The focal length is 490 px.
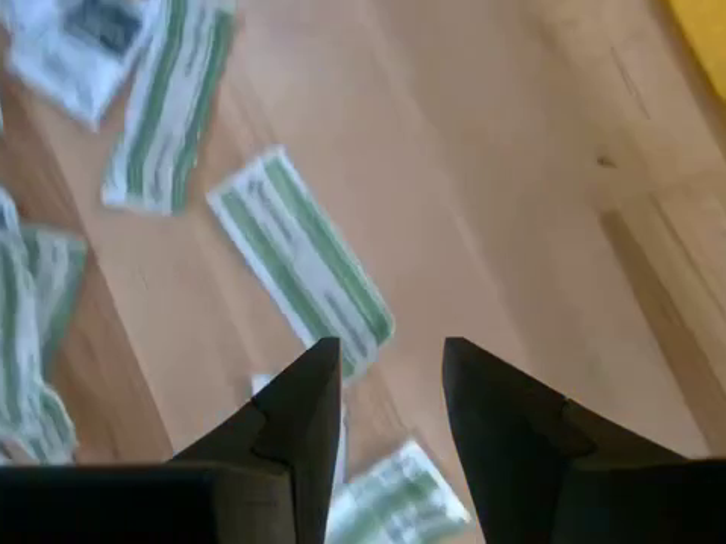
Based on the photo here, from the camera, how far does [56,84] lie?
0.648ft

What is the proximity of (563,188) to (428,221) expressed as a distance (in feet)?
0.154

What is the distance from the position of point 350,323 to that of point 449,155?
0.228 feet

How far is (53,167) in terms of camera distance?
0.650ft

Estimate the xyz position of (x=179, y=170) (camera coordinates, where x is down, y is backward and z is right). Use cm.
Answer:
(-3.9, -18.8, -7.1)

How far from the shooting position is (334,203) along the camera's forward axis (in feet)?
0.593

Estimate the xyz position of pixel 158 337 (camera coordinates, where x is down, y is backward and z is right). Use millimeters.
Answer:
(26, -190, -80)

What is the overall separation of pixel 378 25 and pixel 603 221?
0.348ft

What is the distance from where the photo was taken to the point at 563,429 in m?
0.065

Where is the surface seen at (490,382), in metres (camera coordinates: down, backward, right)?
(0.018, -0.081, 0.021)

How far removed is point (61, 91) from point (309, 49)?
0.105 meters

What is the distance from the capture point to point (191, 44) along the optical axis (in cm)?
18.9

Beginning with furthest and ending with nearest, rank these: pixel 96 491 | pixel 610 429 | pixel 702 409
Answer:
pixel 702 409
pixel 610 429
pixel 96 491

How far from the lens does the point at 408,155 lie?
0.580 feet

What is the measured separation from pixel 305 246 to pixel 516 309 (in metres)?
0.078

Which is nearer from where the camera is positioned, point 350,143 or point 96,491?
point 96,491

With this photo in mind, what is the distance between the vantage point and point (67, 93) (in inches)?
7.74

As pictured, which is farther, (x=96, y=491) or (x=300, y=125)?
(x=300, y=125)

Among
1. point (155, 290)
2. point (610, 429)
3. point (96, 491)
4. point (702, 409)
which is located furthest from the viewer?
point (155, 290)

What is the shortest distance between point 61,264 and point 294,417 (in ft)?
0.560

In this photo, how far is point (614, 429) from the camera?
66 mm

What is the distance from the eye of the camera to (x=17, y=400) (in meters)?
0.191

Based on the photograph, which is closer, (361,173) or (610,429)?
(610,429)
